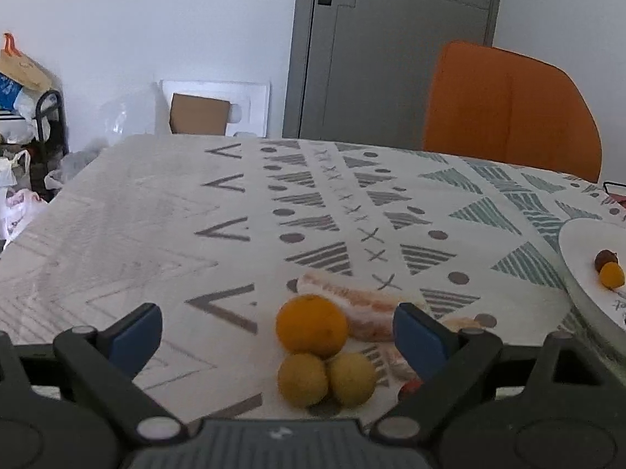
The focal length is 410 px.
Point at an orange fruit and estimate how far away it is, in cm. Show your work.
Location: (309, 324)
Edges: (276, 319), (347, 332)
Size in pixels = sqrt((347 - 276)^2 + (332 - 319)^2) = 72 px
Real size ≈ 3.8 cm
Distance = focal length * real size / size in pixels = 410 * 3.8 / 72 = 21.6 cm
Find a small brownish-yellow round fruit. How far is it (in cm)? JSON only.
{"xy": [303, 384], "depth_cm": 18.2}
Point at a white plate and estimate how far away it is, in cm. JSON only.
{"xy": [581, 239], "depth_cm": 30.5}
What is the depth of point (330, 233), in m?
0.32
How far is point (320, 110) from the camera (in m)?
1.67
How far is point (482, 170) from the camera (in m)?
0.49
